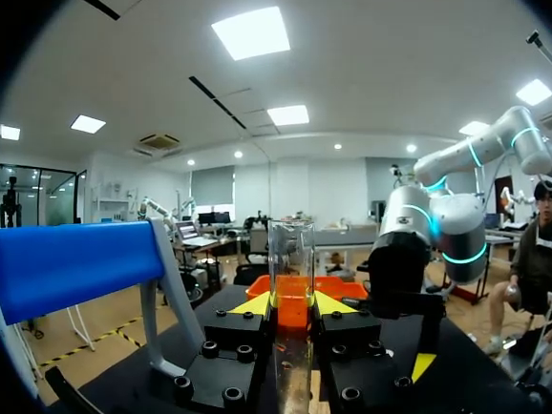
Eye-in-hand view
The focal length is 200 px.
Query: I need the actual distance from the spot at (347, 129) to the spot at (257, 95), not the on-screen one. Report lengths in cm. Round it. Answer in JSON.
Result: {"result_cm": 193}
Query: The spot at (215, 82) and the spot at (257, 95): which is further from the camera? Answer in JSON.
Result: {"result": "spot at (257, 95)"}
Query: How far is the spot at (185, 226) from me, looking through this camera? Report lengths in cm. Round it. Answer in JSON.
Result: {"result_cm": 213}
